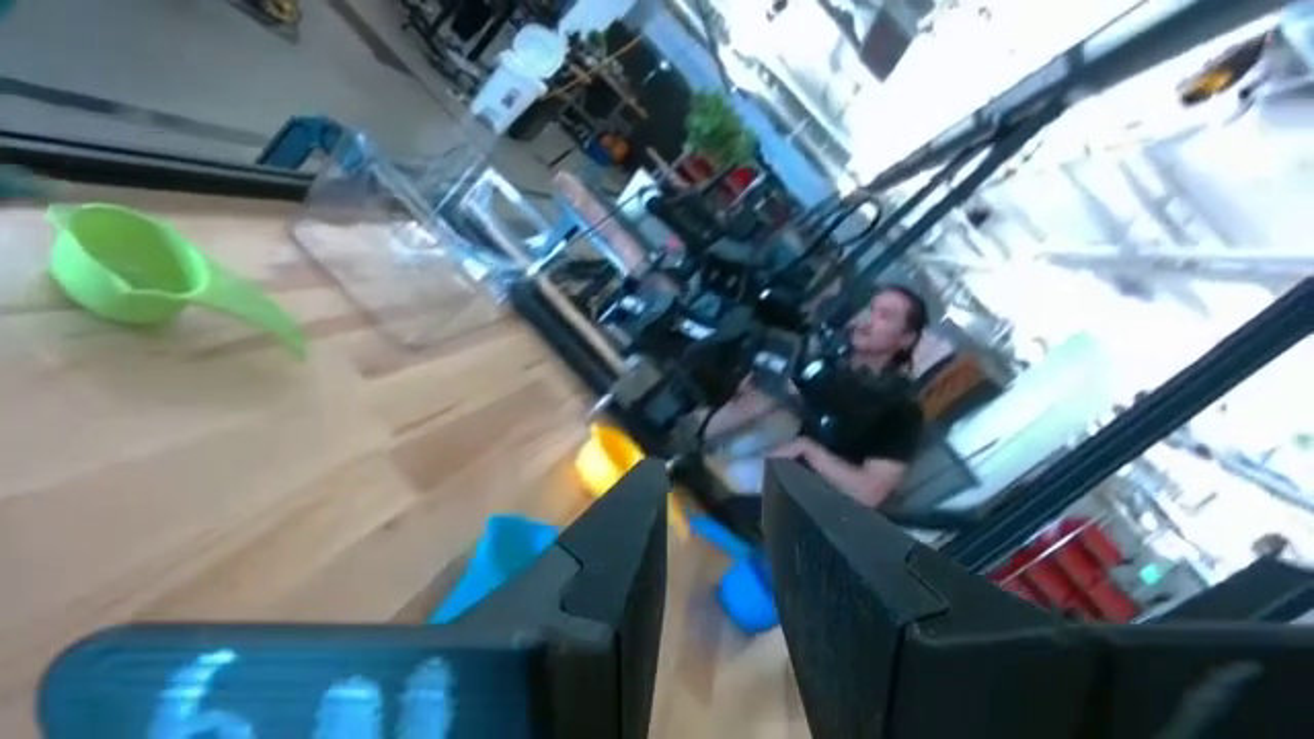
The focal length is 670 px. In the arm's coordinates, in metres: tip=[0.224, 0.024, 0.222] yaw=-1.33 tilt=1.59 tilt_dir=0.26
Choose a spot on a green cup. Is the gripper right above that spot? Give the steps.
Green cup: at (134, 274)
Where the gripper would land: below the image
Error right in the image ≈ -0.205 m
Error up in the image ≈ 0.261 m
Image right, in the arm's axes = (cos(yaw), sin(yaw)) = (cos(-1.33), sin(-1.33)) = (0.238, -0.971)
Image up, in the arm's axes = (-sin(yaw), cos(yaw)) = (0.971, 0.238)
Move = error right × image right + error up × image up = -0.205 × (0.238, -0.971) + 0.261 × (0.971, 0.238) = (0.205, 0.261) m
Target = tip + move = (0.224, 0.024) + (0.205, 0.261) = (0.429, 0.285) m
Length of the move = √(0.205² + 0.261²) = 0.332 m
Lined up (within 0.02 m)? 0.332 ≥ 0.02, so no
